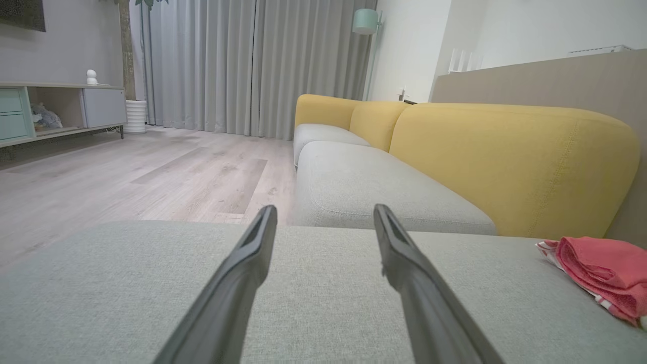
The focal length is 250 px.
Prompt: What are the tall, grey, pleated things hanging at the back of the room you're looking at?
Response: Curtains

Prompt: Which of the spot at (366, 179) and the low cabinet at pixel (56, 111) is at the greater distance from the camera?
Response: The low cabinet at pixel (56, 111).

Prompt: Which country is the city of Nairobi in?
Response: Kenya

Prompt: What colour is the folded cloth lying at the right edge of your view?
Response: Pinkish red

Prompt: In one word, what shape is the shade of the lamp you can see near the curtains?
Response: Cylindrical

